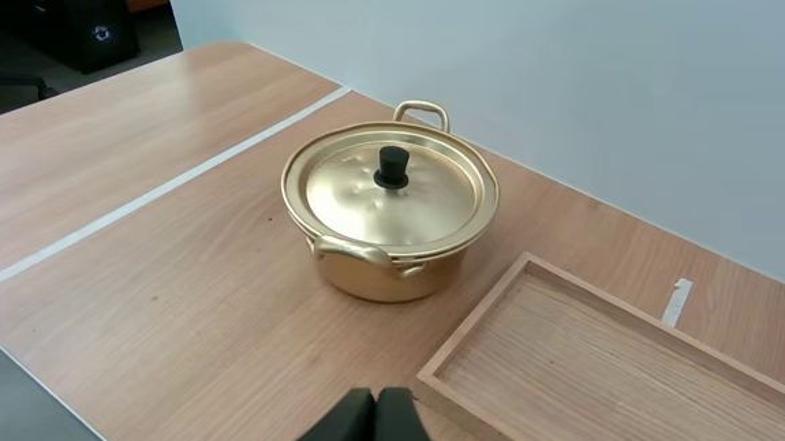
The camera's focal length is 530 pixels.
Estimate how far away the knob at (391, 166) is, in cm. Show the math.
Actual size ≈ 3.3 cm
Opposite edges: (391, 145), (391, 189)
Size in the image = 189 - 145 = 44 px
Depth = focal length × actual size / size in the image = 530 × 3.3 / 44 = 39.8 cm
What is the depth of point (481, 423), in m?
0.34
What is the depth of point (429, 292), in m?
0.43
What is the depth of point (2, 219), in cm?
44.2
